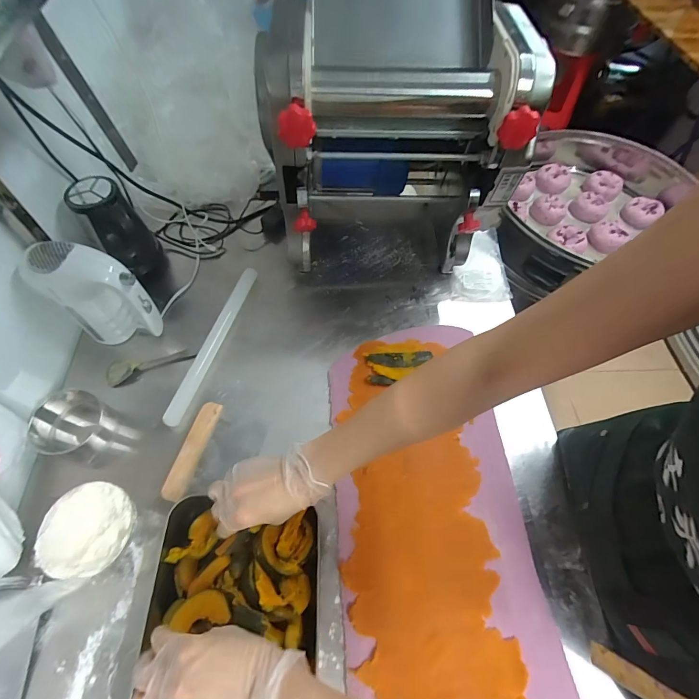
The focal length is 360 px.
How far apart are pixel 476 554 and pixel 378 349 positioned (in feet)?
1.088

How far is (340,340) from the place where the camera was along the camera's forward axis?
65.0 cm

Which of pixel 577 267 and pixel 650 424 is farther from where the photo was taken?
pixel 577 267

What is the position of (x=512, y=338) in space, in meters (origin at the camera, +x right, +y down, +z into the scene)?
(0.145, -0.009, 0.332)

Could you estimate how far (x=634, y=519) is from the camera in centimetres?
36.9

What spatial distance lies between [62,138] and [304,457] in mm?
576

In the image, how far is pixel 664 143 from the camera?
6.844ft

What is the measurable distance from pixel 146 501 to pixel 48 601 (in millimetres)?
210

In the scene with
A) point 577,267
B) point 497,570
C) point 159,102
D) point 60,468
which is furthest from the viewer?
point 577,267

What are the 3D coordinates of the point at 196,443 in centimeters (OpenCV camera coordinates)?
(-23.1, 14.3, 52.7)

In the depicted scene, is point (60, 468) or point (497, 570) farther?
point (60, 468)

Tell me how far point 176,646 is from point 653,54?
3.033 metres

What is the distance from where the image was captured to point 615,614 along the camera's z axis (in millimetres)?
402

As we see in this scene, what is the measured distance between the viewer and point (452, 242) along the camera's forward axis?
67.4 centimetres

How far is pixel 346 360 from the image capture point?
2.062 feet

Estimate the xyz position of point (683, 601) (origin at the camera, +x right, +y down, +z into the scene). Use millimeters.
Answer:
(298, 226, 329)

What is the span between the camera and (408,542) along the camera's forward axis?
486 millimetres

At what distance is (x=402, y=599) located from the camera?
0.450m

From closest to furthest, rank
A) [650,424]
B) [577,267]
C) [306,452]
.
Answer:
[306,452] → [650,424] → [577,267]

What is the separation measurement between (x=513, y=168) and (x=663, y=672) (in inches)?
24.06

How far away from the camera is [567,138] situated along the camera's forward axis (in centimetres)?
101.1

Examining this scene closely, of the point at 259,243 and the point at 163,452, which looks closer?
the point at 163,452

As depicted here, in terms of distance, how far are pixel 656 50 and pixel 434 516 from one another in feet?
8.985
